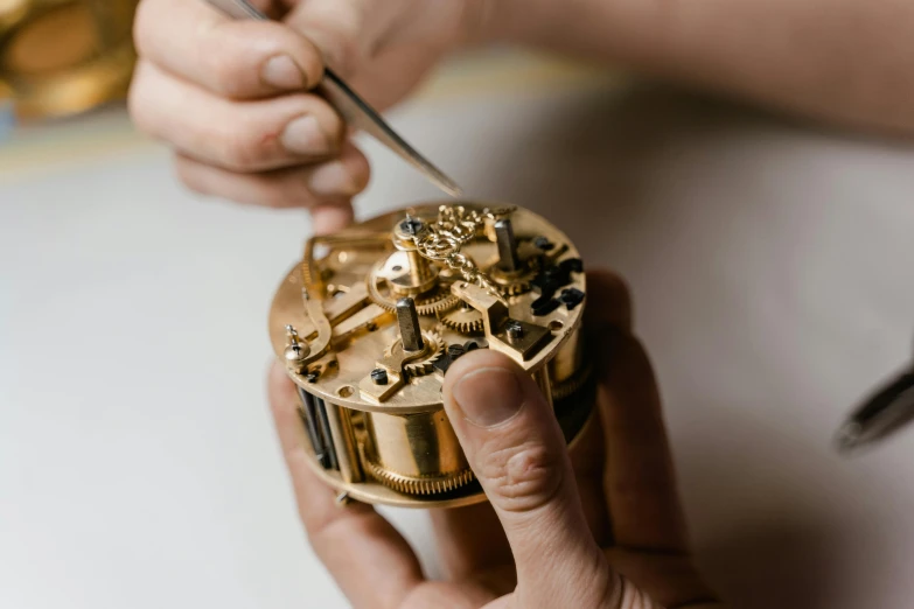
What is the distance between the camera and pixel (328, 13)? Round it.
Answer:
I'd estimate 17 in.
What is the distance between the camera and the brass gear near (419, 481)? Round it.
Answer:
I'd estimate 14 in.
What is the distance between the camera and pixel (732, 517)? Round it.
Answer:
I'd estimate 16 in.
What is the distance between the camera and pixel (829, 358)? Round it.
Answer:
I'd estimate 18 in.
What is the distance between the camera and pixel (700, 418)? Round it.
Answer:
I'd estimate 18 in.
